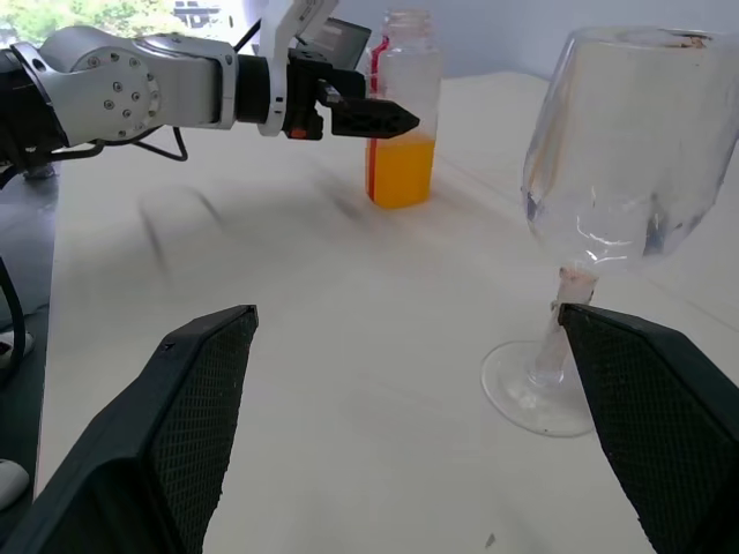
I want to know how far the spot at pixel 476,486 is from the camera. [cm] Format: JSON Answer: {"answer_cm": 20.0}
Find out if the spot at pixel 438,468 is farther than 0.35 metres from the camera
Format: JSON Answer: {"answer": false}
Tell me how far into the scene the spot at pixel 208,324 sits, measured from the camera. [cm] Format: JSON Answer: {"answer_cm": 8.5}
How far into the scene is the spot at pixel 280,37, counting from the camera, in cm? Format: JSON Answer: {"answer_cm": 31.2}
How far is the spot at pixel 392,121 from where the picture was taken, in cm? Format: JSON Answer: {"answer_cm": 35.5}
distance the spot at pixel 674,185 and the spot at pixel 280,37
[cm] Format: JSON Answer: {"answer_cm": 26.5}
